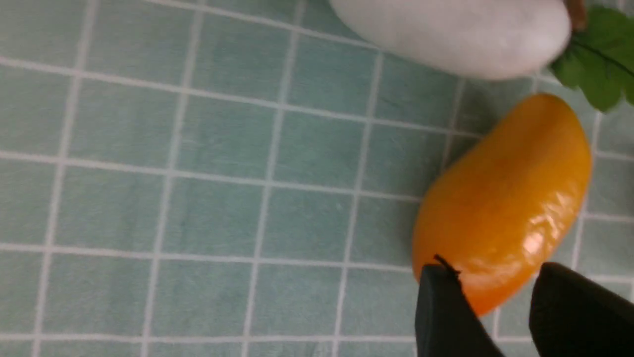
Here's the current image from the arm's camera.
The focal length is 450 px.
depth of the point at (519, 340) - 26.9 cm
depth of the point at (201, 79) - 22.4 cm
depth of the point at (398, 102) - 24.8 cm
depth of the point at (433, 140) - 25.3 cm
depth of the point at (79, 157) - 21.2 cm
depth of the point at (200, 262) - 22.5 cm
